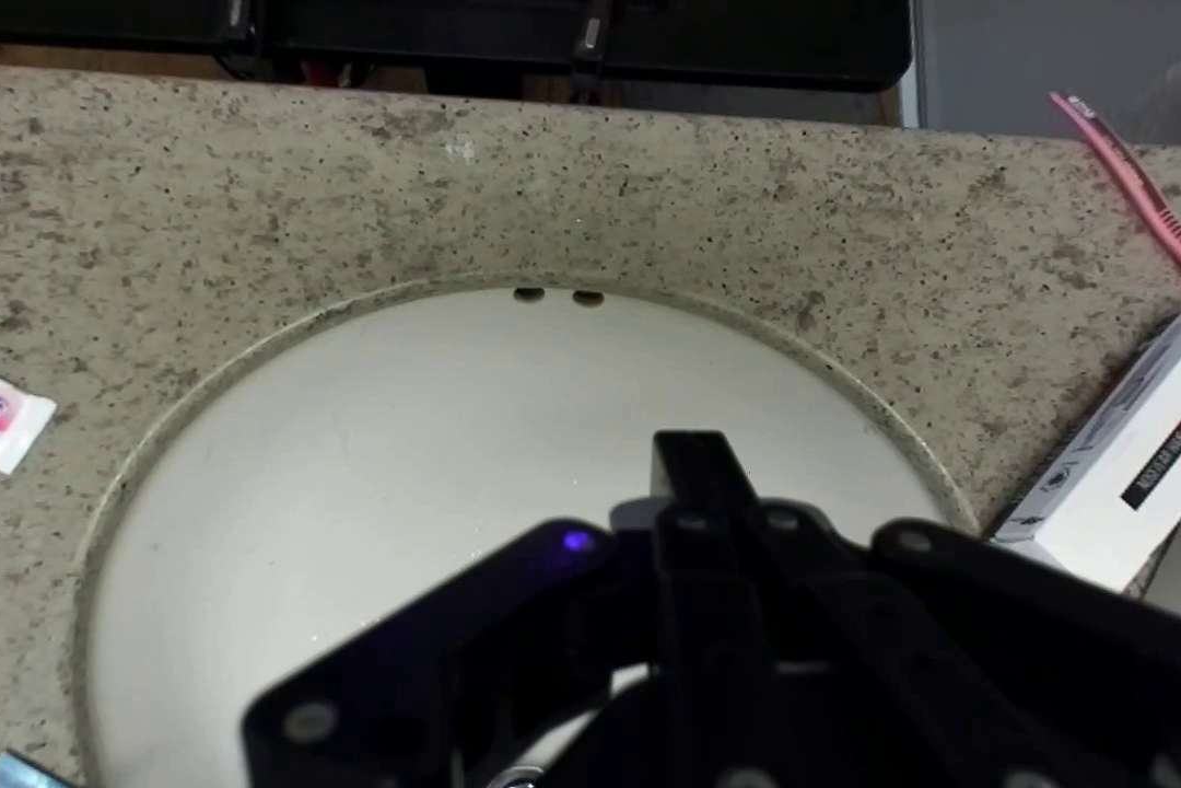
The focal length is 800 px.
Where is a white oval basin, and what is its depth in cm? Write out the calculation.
Pixel: (360, 472)
Opposite edges: (76, 621), (824, 356)
Apparent span = √((824 - 76)² + (621 - 356)²) = 794 px
True span ≈ 37.4 cm
Depth = focal length × true span / apparent span = 800 × 37.4 / 794 = 37.7 cm
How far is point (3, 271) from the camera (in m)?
0.38
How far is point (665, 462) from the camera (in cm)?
15.3
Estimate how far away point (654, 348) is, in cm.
39.8
